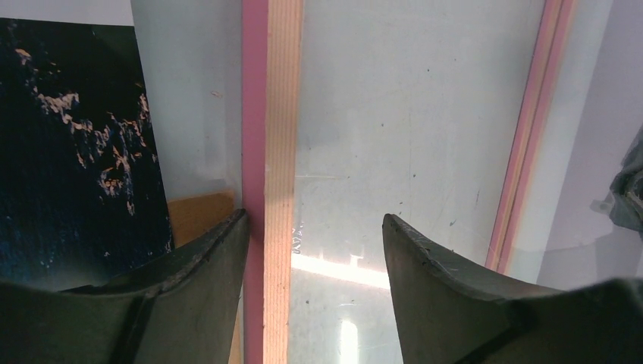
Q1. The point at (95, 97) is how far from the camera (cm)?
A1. approx. 10.4cm

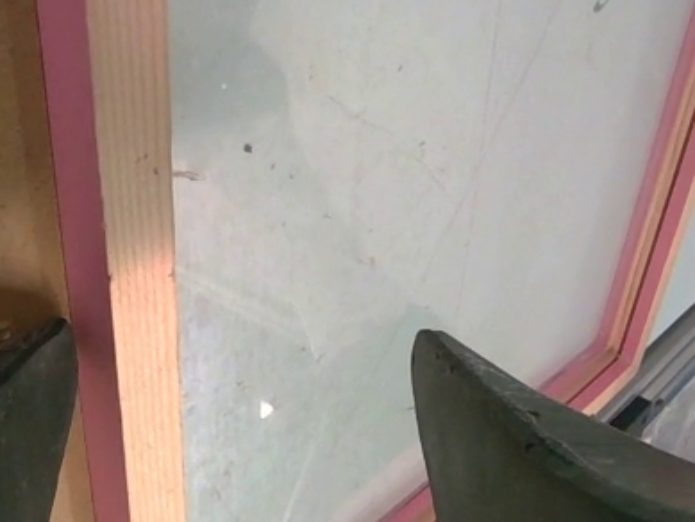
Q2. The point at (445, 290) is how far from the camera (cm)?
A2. approx. 28.2cm

